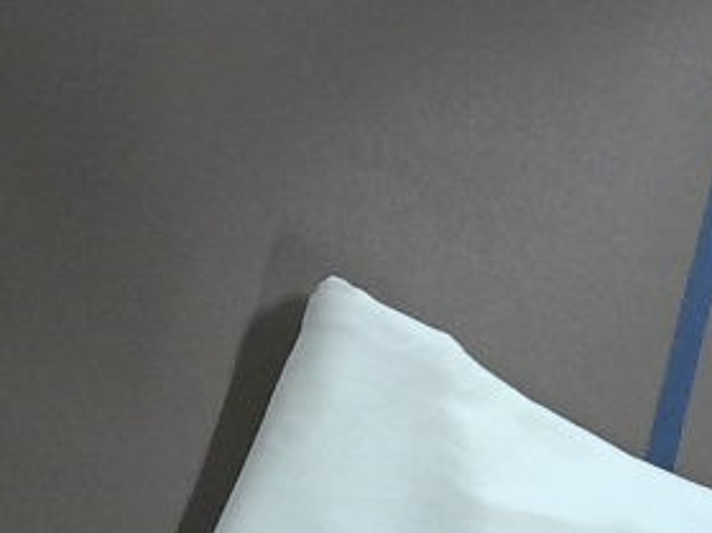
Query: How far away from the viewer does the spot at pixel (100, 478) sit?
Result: 26.2 cm
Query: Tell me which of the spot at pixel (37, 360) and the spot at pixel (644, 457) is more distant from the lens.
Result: the spot at pixel (644, 457)
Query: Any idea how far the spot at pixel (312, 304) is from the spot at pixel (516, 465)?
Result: 6.8 cm
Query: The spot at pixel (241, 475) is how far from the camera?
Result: 27.2 cm
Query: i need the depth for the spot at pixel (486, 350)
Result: 30.7 cm
